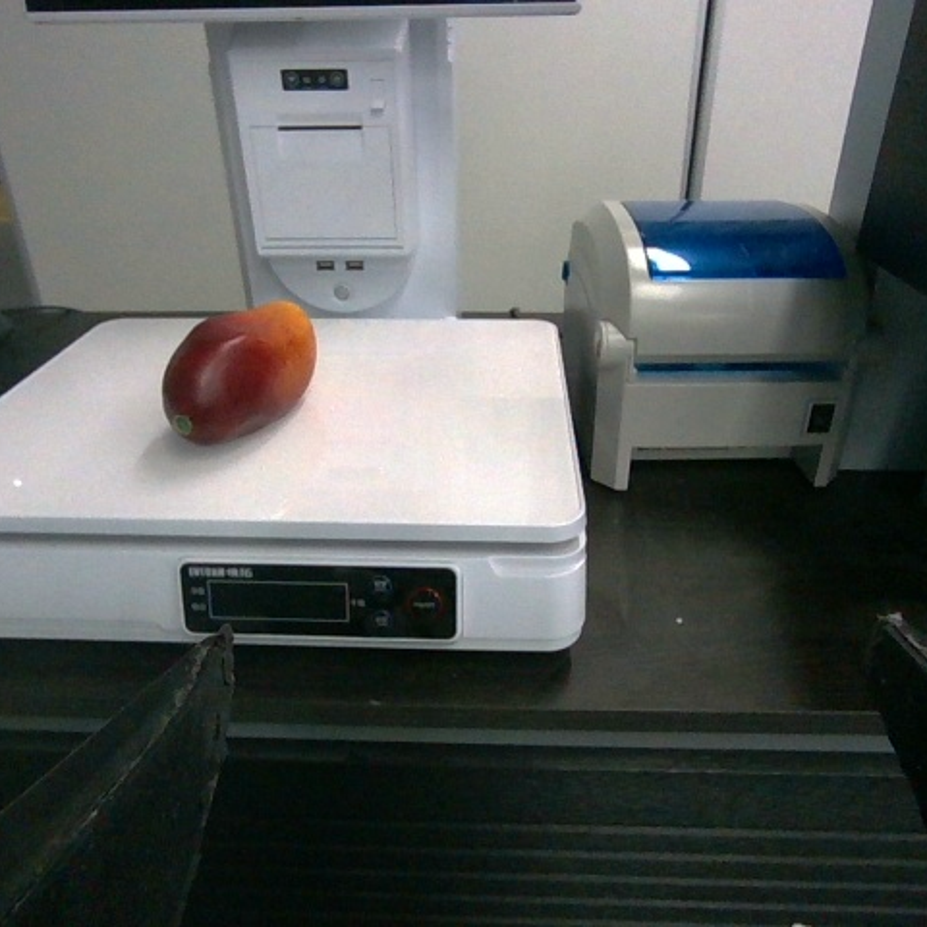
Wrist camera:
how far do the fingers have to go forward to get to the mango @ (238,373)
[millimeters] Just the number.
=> 297
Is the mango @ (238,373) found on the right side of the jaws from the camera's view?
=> nope
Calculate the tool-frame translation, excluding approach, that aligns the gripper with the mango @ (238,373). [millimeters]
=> left 135 / down 82
